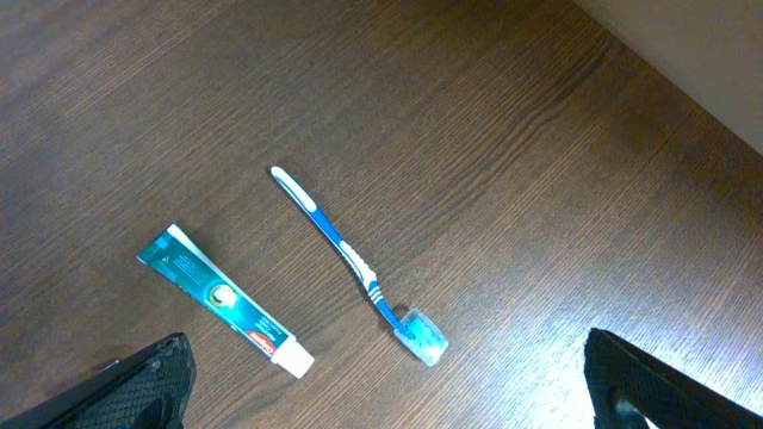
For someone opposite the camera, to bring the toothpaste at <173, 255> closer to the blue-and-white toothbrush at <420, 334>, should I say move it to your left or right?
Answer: left
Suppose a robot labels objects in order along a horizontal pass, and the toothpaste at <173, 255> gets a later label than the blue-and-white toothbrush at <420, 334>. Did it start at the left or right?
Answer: right
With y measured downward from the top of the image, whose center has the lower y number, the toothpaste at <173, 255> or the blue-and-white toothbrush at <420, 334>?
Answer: the toothpaste
